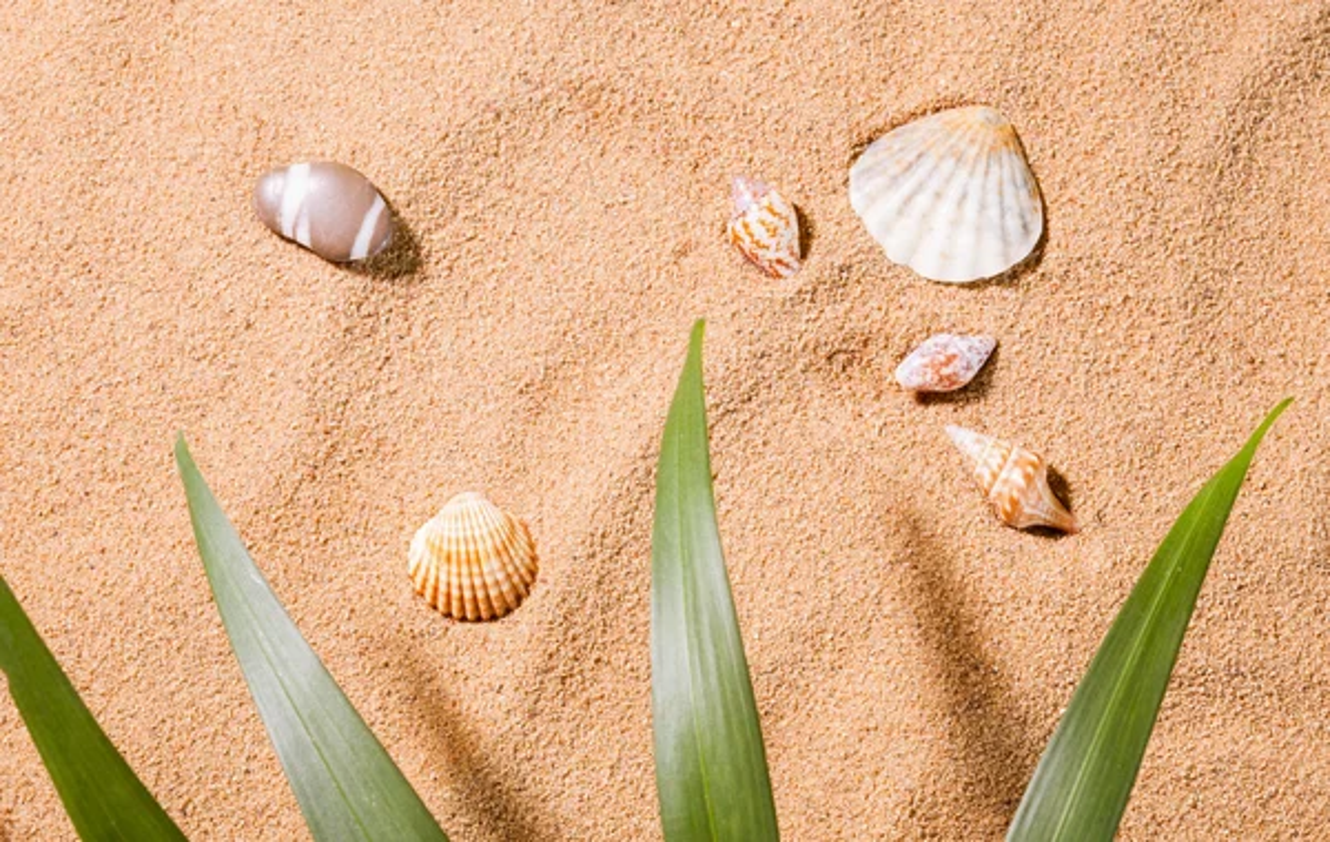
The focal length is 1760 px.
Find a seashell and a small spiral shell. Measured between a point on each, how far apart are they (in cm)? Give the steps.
Seashell: pixel (949, 196), depth ≈ 44.1 cm
Small spiral shell: pixel (1014, 481), depth ≈ 42.6 cm
Difference in the image plane ≈ 7.2 cm
Depth difference = 44.1 - 42.6 = 1.5 cm
Total distance = sqrt(difference in the image plane^2 + depth difference^2) = sqrt(7.2^2 + 1.5^2) = 7.4 cm
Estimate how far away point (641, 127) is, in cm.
44.0
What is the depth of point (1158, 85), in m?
0.442
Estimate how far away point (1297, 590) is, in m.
0.437
